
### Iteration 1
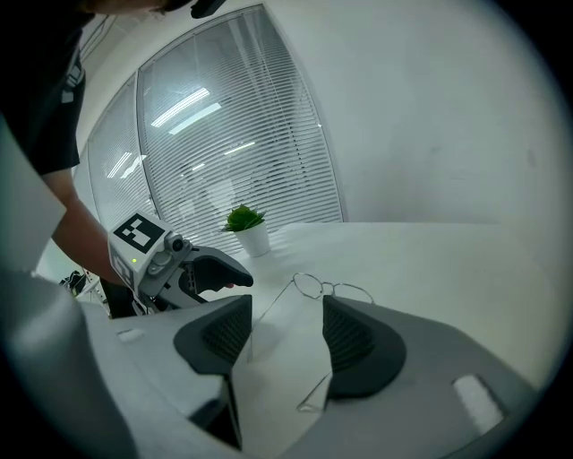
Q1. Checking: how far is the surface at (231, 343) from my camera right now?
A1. The camera is 6.5 centimeters from the surface at (231, 343).

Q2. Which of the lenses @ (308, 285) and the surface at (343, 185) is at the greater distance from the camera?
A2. That's the surface at (343, 185).

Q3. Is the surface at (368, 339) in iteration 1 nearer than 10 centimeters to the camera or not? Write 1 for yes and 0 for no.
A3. 1

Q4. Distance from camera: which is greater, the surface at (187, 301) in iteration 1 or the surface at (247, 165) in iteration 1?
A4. The surface at (247, 165) in iteration 1 is the more distant one.


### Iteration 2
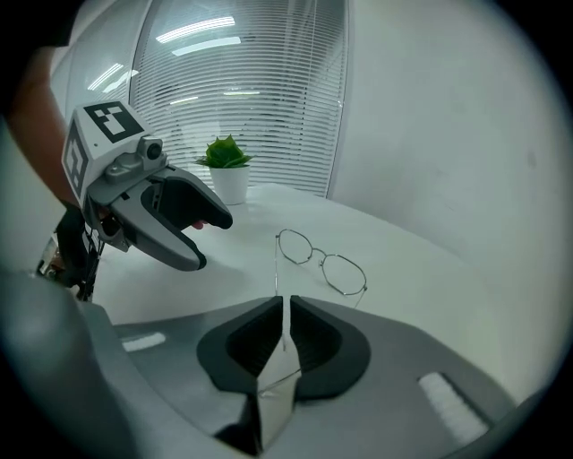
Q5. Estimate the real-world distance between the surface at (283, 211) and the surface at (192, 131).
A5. The distance is about 59.1 centimeters.


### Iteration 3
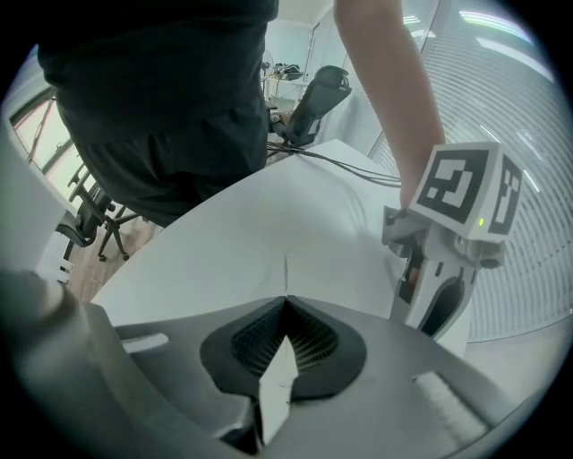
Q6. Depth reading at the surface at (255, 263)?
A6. Roughly 15.6 centimeters from the viewpoint.

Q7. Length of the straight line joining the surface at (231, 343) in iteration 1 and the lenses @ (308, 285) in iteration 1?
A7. Around 19.7 centimeters.

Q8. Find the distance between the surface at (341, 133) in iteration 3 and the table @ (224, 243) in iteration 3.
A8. They're about 166.7 centimeters apart.

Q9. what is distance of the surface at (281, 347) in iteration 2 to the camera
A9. 10.5 centimeters, roughly.

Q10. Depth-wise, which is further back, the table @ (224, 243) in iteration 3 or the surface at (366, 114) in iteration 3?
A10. It would be the surface at (366, 114) in iteration 3.

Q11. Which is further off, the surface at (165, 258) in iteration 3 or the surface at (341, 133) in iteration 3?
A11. The surface at (341, 133) in iteration 3, I'd say.

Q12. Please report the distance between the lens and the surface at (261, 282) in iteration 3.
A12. I'd say 14.6 centimeters.

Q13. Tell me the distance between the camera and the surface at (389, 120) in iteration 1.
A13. 42.1 centimeters or so.

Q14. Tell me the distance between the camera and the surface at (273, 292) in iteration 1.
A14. Estimated at 25.3 centimeters.

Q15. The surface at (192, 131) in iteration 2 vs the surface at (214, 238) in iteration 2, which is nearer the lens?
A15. The surface at (214, 238) in iteration 2 is closest.

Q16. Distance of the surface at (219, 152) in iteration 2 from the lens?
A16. About 25.9 centimeters from the camera.

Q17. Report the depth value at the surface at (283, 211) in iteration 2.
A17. Its depth is about 34.3 centimeters.

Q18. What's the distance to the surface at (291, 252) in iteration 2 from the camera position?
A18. Estimated at 21.5 centimeters.

